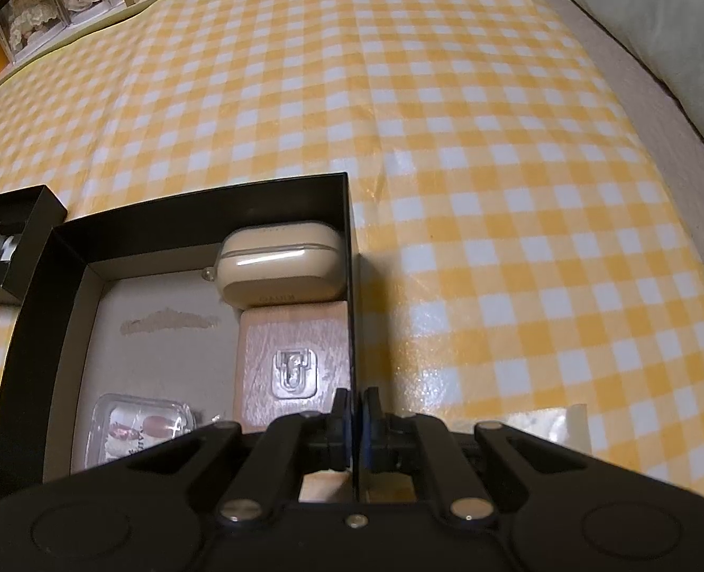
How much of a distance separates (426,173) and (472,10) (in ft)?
0.906

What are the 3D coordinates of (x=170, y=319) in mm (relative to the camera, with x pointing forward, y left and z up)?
(230, 115, -20)

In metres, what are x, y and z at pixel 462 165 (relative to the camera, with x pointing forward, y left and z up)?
(0.260, -0.077, 0.085)

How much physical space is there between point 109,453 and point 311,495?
139 millimetres

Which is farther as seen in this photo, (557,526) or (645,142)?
(645,142)

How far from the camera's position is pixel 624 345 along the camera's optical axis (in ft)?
0.629

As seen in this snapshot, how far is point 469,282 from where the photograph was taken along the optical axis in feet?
0.727

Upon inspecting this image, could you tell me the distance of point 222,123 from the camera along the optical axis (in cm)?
30.8

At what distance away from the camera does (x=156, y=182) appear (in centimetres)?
28.9

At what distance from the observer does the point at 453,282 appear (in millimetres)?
223

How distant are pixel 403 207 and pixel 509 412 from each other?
0.463 ft

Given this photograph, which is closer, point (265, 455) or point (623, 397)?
point (265, 455)

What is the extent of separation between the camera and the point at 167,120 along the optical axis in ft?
1.051

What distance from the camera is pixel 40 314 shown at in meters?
0.183

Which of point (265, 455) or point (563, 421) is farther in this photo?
point (563, 421)

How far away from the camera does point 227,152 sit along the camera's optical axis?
29.2cm

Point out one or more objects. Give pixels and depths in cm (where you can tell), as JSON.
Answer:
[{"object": "pink wooden square", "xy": [263, 343], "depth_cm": 20.0}, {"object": "clear nail case", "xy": [139, 426]}, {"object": "grey cushion", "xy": [684, 38]}, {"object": "beige earbud case", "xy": [279, 264], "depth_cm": 19.5}, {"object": "small black box", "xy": [7, 244]}, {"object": "large black box", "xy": [182, 207], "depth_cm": 20.0}]

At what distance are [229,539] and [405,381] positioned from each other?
15.9cm
